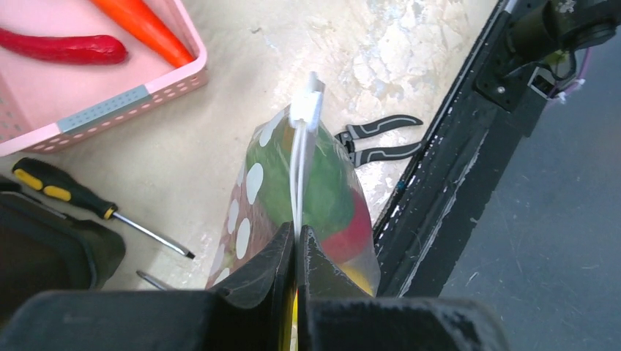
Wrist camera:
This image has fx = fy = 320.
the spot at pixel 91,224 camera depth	33.2 cm
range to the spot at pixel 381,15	42.1 cm
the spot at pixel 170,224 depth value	36.4 cm
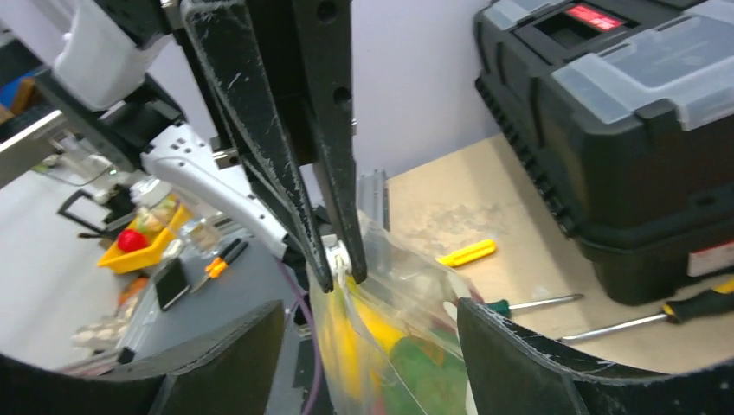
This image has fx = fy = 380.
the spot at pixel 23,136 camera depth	96.7 cm
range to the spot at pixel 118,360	66.5 cm
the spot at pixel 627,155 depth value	25.0 cm
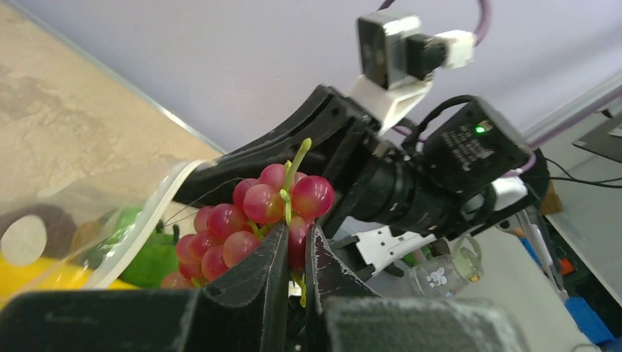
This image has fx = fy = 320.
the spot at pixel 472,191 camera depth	23.3 cm
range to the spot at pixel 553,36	54.9 cm
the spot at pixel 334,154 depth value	19.5 cm
